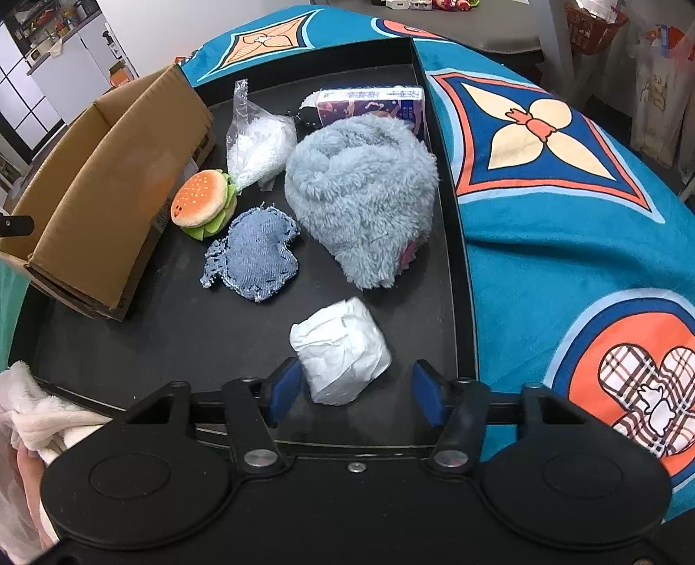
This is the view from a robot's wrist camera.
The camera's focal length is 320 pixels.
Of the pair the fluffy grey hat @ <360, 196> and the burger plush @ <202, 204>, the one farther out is the burger plush.
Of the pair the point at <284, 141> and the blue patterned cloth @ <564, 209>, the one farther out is the point at <284, 141>.
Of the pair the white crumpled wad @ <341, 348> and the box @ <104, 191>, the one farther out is the box.
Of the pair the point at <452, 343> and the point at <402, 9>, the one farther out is the point at <402, 9>.
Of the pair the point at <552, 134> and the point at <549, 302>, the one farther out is the point at <552, 134>.
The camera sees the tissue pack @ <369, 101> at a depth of 17.7 cm.
